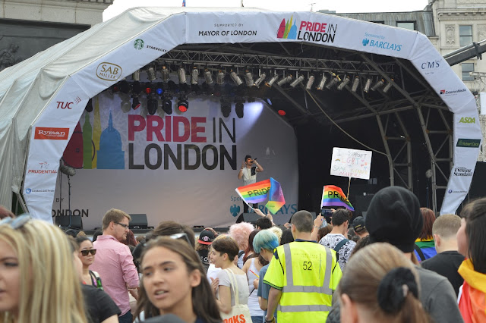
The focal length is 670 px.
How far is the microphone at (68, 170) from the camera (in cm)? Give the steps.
Edges: (59, 166), (75, 174)
Physical size across the view ~ 41.2 cm
Apparent size = sqrt((75 - 59)**2 + (174 - 166)**2) = 18 px
Distance from the camera = focal length * physical size / apparent size = 670 * 41.2 / 18 = 1533.6 cm
